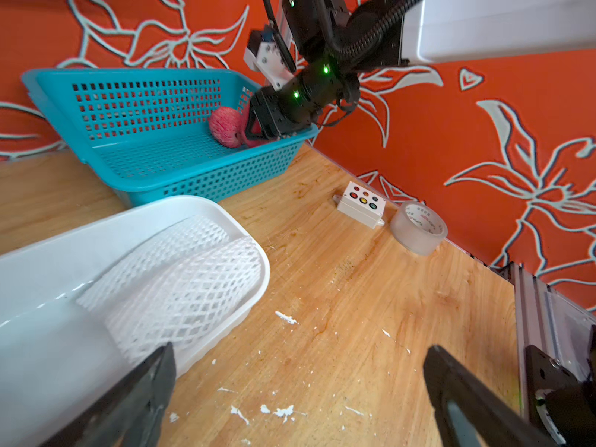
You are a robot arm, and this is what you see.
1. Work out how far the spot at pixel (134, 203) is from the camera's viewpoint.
0.289 m.
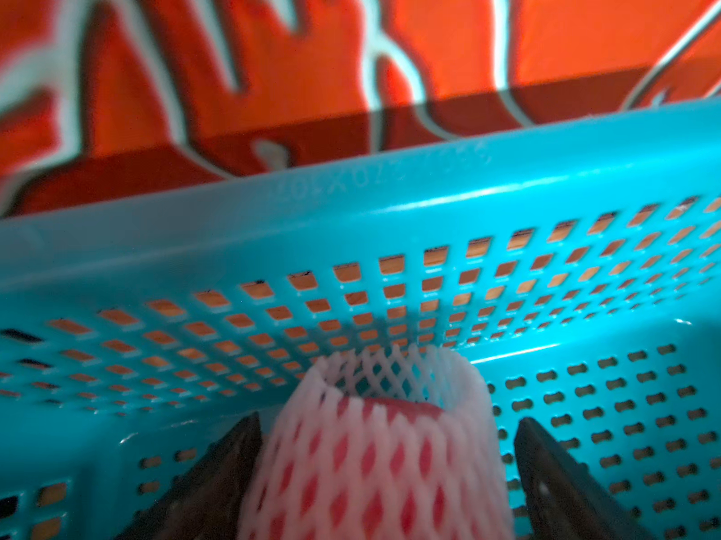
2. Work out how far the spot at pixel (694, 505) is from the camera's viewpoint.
0.115 m.
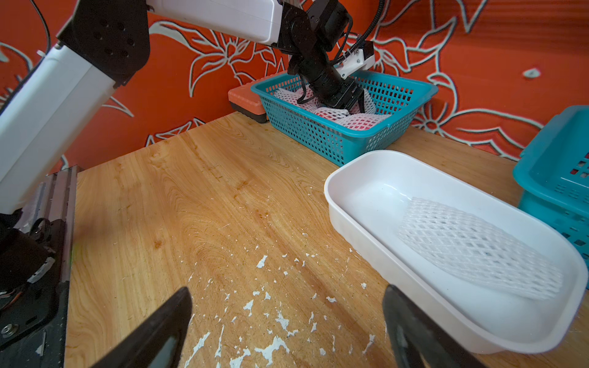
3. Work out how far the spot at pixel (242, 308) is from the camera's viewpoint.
0.253 m.
